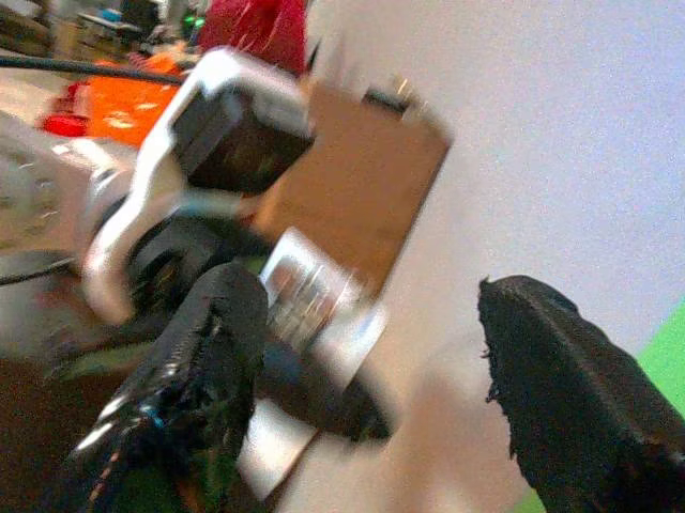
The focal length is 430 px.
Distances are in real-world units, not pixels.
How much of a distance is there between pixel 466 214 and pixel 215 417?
0.431 metres

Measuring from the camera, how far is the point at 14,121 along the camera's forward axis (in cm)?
19.4

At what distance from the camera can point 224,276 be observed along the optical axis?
8.8 cm

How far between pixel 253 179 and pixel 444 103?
0.478m

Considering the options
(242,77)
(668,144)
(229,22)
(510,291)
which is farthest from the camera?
(229,22)

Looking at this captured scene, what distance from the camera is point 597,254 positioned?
0.291m

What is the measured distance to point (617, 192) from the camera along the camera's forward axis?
0.959ft

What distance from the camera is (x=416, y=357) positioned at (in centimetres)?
46.9

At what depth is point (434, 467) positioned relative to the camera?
0.390m

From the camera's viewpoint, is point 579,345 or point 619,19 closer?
point 579,345

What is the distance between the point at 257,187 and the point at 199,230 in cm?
2.8

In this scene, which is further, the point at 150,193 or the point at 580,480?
the point at 150,193

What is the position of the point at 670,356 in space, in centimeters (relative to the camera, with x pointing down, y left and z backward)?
(5.7, -17.8, -22.9)

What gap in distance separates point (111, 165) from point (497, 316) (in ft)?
0.593

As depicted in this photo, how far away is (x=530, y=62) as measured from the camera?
43.2cm

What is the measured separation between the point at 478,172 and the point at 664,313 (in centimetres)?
25.3

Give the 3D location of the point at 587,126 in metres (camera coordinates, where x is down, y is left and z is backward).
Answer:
(-0.098, -0.195, -0.336)

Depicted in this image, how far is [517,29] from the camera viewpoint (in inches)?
18.58

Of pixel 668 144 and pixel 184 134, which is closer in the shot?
pixel 184 134

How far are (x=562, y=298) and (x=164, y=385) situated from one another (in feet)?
0.233

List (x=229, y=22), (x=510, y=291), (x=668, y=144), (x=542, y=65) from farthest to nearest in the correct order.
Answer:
1. (x=229, y=22)
2. (x=542, y=65)
3. (x=668, y=144)
4. (x=510, y=291)

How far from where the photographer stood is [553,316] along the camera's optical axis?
0.076m

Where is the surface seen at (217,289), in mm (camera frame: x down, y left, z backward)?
(7, 23, -82)
